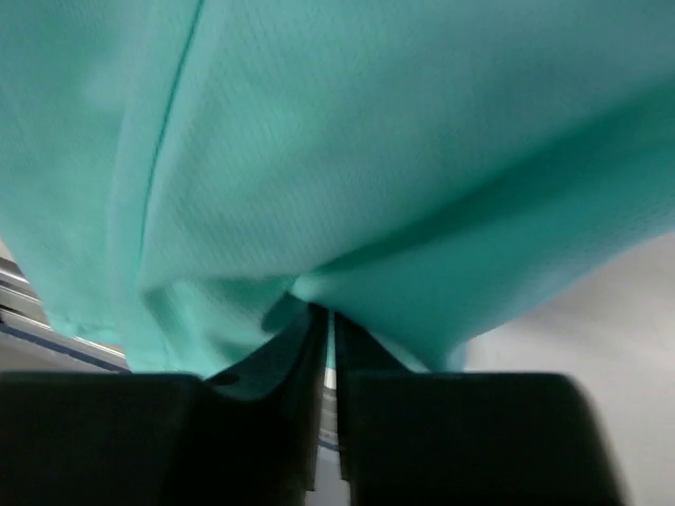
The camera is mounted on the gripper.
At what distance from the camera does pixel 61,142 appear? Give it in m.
Close to 0.123 metres.
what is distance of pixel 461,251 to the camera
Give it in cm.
Approximately 10.9 centimetres.
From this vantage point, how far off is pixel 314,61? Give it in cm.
Roughly 8.0 centimetres from the viewpoint.
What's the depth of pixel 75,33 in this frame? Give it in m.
About 0.098 metres.
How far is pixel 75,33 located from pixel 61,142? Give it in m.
Roughly 0.038 metres in a straight line.
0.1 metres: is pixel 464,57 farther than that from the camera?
No
